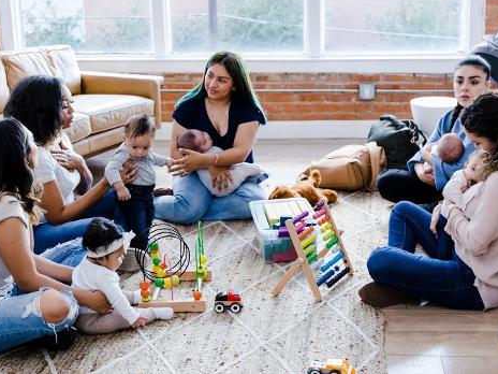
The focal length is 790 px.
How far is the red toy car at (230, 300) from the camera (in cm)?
321.9
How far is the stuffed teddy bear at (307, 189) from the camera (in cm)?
441.0
